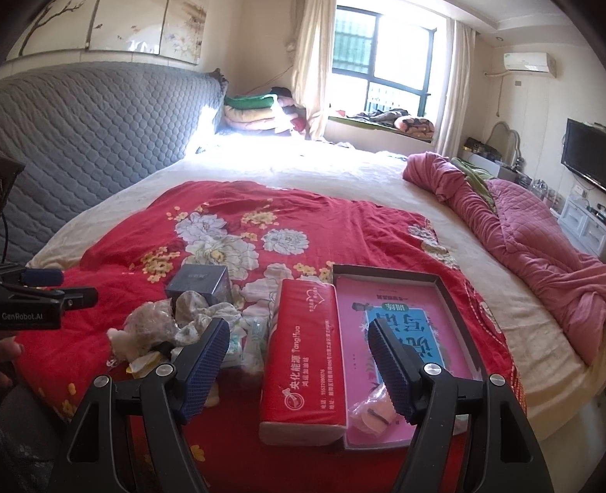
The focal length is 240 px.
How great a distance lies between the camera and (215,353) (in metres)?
0.093

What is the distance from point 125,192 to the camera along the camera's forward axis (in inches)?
27.40

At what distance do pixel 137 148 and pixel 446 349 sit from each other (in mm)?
1222

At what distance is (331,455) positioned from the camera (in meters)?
0.180

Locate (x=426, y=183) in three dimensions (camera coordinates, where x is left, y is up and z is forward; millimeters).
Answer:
(-605, 315, 1038)

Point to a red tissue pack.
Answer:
[302,352]

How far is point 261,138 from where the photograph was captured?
1.710 metres

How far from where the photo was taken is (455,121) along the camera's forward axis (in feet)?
7.410

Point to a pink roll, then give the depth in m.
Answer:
(372, 413), 0.202 m

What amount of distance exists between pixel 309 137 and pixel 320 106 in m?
0.388

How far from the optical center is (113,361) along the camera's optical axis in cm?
20.5

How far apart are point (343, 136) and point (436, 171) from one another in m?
2.082

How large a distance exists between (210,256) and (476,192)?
1.064m

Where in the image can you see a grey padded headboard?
(92,123)

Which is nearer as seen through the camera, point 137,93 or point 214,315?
point 214,315

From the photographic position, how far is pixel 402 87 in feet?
9.384

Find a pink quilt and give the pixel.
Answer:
[538,240]

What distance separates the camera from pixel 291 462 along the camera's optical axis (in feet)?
0.568

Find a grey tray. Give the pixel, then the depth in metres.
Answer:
[448, 305], 0.372 metres

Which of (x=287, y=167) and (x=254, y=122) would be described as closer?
(x=287, y=167)

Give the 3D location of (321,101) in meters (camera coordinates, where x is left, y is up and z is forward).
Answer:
(-0.209, 1.625, 2.328)

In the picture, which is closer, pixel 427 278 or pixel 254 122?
pixel 427 278
